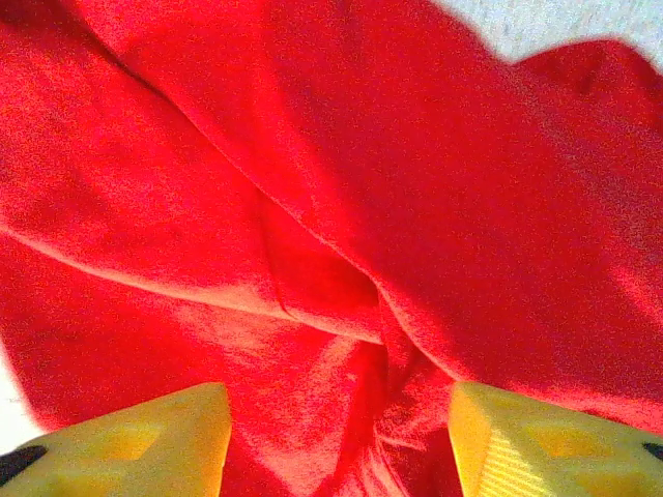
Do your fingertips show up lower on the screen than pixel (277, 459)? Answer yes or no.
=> no
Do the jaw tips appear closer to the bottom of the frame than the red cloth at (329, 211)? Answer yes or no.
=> yes
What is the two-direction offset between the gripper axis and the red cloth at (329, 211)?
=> left by 3 mm, then up by 27 mm
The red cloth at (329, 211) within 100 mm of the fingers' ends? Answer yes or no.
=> yes
